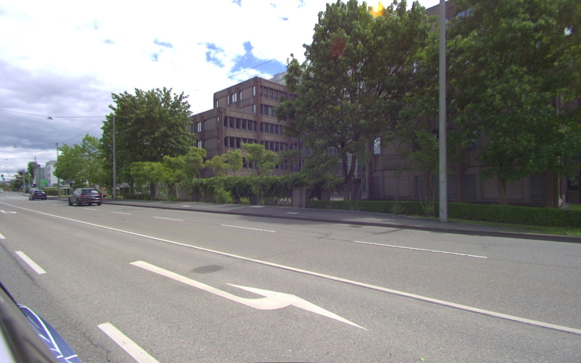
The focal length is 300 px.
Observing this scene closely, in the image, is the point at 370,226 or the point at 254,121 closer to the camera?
the point at 370,226

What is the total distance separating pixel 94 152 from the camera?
52.6 meters

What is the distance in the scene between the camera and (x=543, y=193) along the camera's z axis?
19566 millimetres

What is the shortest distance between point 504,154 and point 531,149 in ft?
3.16

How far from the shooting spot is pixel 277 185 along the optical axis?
22.4 metres

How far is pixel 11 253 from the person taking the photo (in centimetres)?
720

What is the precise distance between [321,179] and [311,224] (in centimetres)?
777

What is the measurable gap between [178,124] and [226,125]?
42.1ft

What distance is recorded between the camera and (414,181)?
25.2m

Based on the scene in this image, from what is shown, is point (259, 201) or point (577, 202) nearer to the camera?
point (259, 201)

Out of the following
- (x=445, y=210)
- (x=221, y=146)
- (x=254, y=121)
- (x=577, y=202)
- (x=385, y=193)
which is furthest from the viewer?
(x=254, y=121)

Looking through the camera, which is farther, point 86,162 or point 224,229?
point 86,162

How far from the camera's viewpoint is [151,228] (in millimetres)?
11607

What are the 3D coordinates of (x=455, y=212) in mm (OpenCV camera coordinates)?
(8450, 1532, 15043)

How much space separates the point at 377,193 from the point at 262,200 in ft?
39.1

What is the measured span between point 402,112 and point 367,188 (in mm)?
13940

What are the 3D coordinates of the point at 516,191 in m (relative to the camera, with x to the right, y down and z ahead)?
(15.65, 0.69, 20.51)

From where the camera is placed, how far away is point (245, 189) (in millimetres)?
24922

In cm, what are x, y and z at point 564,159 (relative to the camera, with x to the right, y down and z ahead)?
(1017, -73, 1103)

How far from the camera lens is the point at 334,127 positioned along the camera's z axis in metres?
15.8

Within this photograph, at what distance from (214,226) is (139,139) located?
3267 centimetres

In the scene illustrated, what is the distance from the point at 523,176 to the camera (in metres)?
12.4

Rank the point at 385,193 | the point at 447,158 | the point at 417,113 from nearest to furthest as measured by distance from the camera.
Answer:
the point at 447,158, the point at 417,113, the point at 385,193
